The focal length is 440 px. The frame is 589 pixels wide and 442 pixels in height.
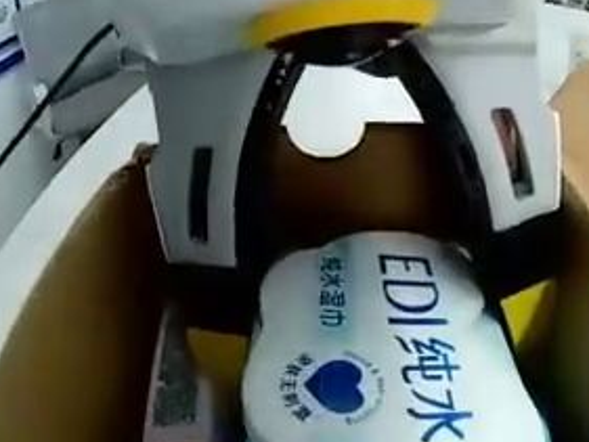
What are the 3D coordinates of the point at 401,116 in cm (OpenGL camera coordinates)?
(9.2, 9.5, -37.9)

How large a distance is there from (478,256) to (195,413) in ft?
0.340

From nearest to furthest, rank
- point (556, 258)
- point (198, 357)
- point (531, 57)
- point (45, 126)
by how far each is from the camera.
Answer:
point (531, 57) < point (556, 258) < point (198, 357) < point (45, 126)

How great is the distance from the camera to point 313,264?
0.136 metres

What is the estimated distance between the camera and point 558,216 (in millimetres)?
110

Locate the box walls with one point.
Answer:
(30, 409)

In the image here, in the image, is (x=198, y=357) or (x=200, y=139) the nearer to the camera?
(x=200, y=139)

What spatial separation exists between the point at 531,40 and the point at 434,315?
77 millimetres

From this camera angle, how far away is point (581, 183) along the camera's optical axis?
0.121 meters

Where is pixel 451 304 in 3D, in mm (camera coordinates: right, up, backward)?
(44, -23, -116)

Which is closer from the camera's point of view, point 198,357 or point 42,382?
point 42,382

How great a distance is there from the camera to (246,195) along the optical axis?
4.81 inches

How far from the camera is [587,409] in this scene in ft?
0.288

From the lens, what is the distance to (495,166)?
106 mm

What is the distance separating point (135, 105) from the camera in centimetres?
49.3

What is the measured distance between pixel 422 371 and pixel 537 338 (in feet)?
0.171

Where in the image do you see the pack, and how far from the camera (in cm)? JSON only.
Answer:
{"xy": [386, 409], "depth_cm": 9.1}

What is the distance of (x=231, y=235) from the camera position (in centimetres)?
12.3

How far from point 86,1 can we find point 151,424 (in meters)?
2.195
